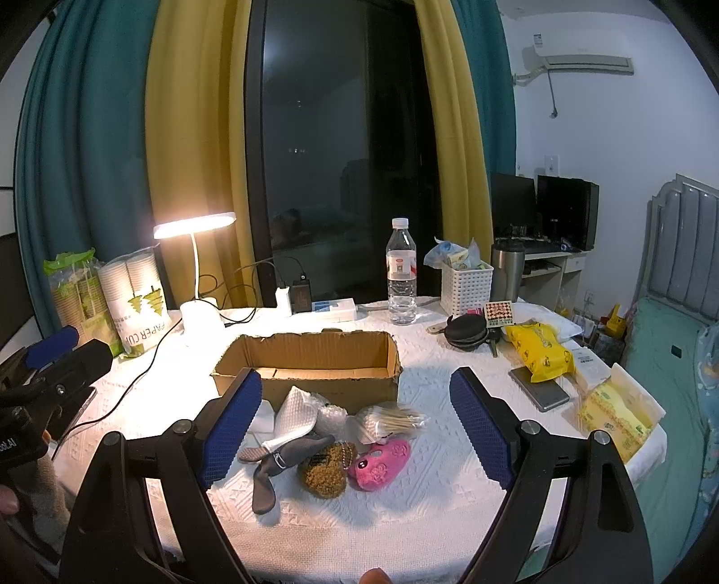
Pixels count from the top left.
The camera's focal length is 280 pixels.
Input: How far are the spot at pixel 428,138 and the spot at pixel 295,497 from each other? Give it in inches. Return JSON.
Output: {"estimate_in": 50.9}
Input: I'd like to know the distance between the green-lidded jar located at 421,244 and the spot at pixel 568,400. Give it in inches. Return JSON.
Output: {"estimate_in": null}
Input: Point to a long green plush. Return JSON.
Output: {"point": null}
Input: Find a cardboard box. Give the pixel, then the depth in inches. Return JSON.
Output: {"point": [310, 364], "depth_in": 18.0}
